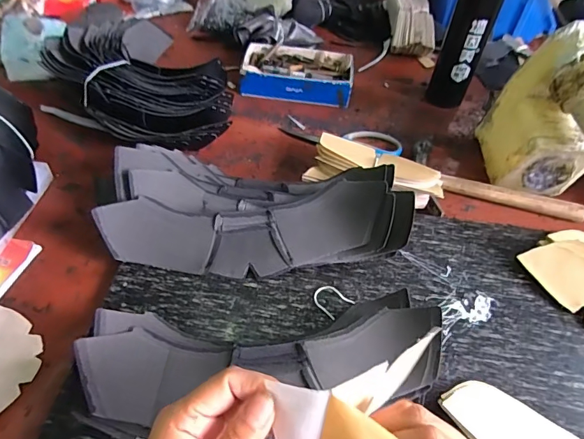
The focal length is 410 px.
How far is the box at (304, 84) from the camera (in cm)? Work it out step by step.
Endpoints: (239, 68), (353, 82)
Actual size ~ 20.0 cm
Size in pixels = sqrt((353 - 239)**2 + (82 - 68)**2) = 115 px
Depth = focal length * actual size / size in pixels = 410 * 20.0 / 115 = 71.3 cm
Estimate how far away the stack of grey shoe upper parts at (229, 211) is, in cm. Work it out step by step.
Endpoints: (92, 209), (409, 236)
Actual size ~ 37.2 cm
Size in pixels = sqrt((409 - 92)**2 + (236 - 209)**2) = 318 px
Depth = focal length * actual size / size in pixels = 410 * 37.2 / 318 = 48.0 cm
